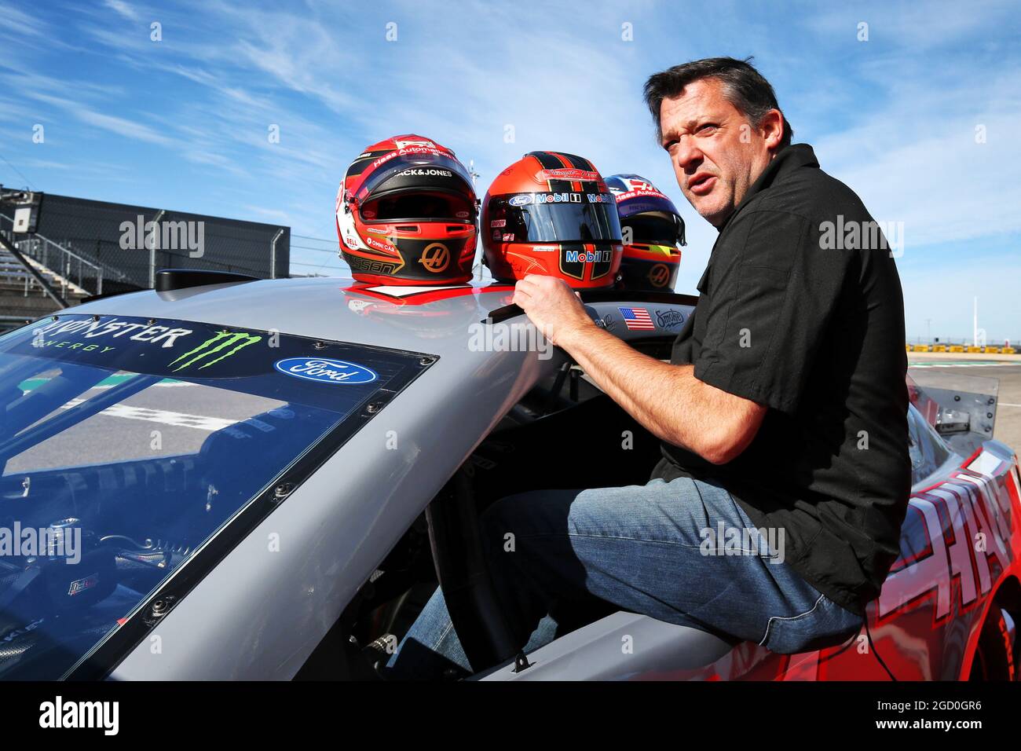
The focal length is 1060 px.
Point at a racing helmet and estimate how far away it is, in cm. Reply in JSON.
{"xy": [408, 214], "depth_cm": 210.5}
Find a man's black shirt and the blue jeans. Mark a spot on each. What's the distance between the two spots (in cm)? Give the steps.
Man's black shirt: at (807, 373), depth ≈ 133.9 cm
Blue jeans: at (631, 571), depth ≈ 142.7 cm
Difference across the image ≈ 34.0 cm
Depth difference = 142.7 - 133.9 = 8.8 cm
Total distance = sqrt(difference across the image^2 + depth difference^2) = sqrt(34.0^2 + 8.8^2) = 35.1 cm
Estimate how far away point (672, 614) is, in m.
1.394
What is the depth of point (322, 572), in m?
1.126
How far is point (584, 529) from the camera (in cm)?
146.3
